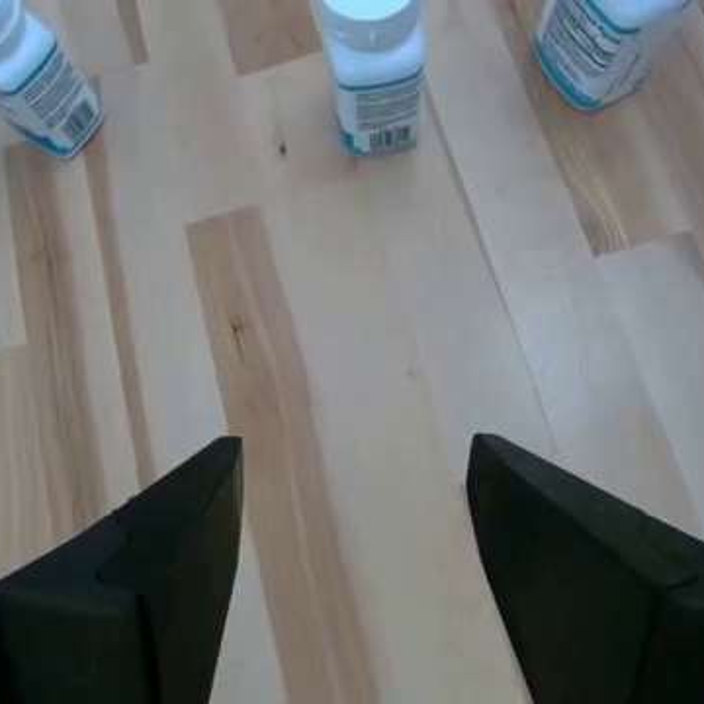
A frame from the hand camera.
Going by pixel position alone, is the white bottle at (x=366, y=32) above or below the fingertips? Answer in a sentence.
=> In the image, the white bottle at (x=366, y=32) is above the fingertips.
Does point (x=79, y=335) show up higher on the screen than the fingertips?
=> Yes.
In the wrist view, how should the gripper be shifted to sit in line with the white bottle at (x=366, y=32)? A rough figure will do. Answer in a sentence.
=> To center the white bottle at (x=366, y=32) on the tool axis, the gripper moves 1 cm right and 9 cm up.
